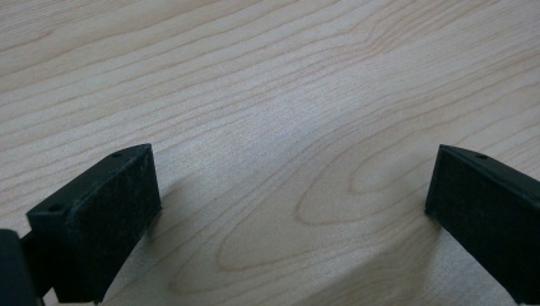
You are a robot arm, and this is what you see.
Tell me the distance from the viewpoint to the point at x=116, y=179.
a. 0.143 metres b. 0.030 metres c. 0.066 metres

c. 0.066 metres

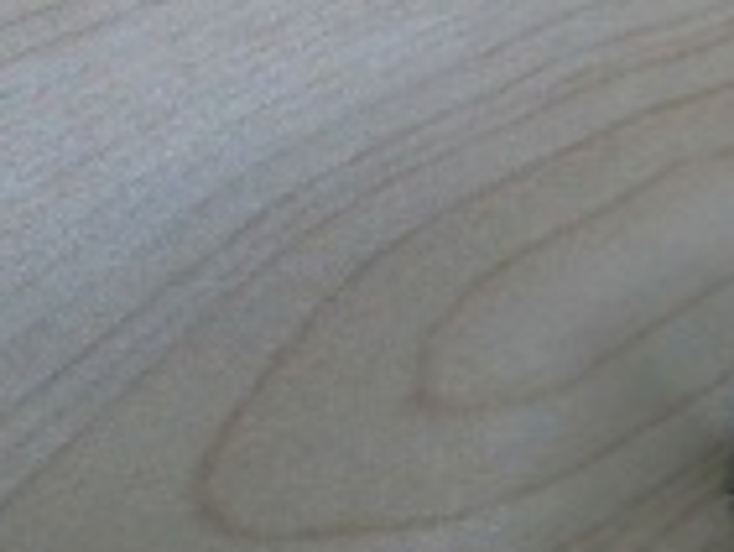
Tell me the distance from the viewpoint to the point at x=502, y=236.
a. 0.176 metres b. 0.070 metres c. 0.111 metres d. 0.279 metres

c. 0.111 metres

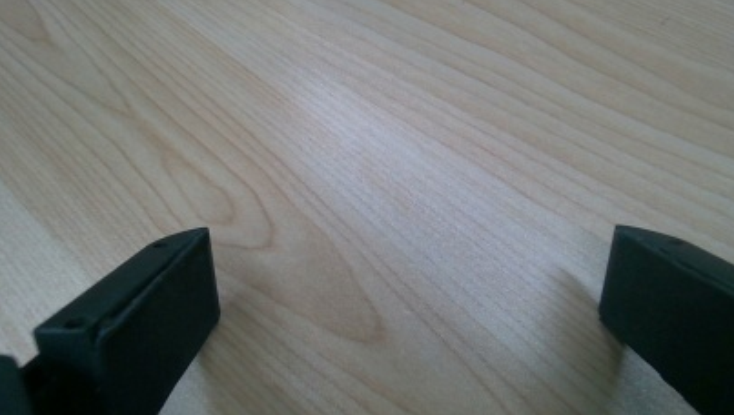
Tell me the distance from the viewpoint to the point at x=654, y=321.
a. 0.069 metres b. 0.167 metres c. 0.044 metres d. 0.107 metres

a. 0.069 metres

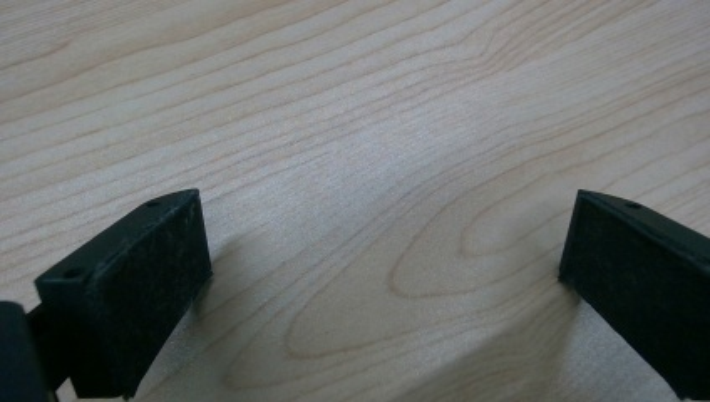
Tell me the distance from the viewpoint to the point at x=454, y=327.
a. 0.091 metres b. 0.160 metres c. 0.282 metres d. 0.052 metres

a. 0.091 metres

